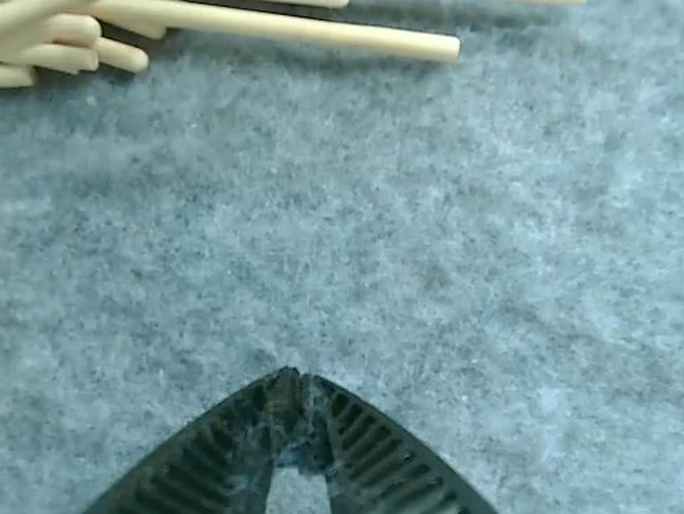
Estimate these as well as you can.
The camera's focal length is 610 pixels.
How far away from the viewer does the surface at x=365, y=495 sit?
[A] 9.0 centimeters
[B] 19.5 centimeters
A
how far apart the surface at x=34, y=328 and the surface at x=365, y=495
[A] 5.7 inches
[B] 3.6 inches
B
